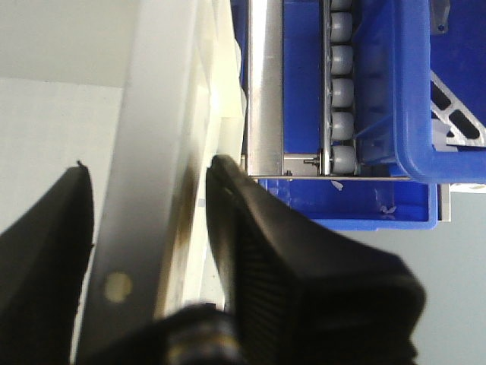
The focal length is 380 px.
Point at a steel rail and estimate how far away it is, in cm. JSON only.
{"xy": [262, 84], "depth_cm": 36.4}
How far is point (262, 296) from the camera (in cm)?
7.3
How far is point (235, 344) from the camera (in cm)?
5.6
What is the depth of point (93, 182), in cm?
32.2
